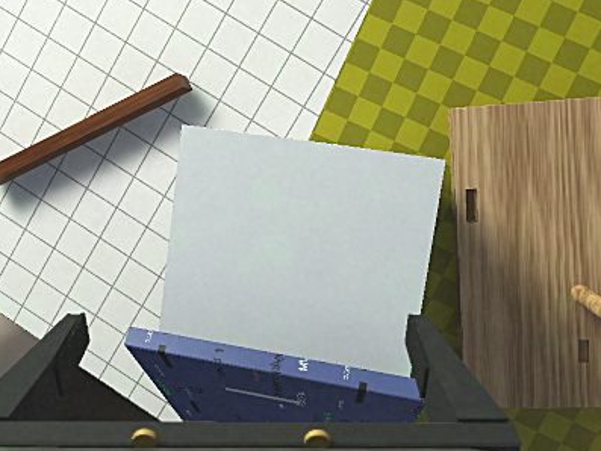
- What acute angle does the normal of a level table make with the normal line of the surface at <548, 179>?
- About 0°.
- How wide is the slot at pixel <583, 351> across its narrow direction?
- About 0.6 cm.
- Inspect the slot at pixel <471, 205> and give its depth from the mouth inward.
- About 1.1 cm.
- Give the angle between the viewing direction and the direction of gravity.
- About 10°.
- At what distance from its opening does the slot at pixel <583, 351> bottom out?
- About 0.6 cm.
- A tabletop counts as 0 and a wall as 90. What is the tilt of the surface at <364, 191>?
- About 0°.
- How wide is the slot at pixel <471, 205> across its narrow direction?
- About 0.7 cm.
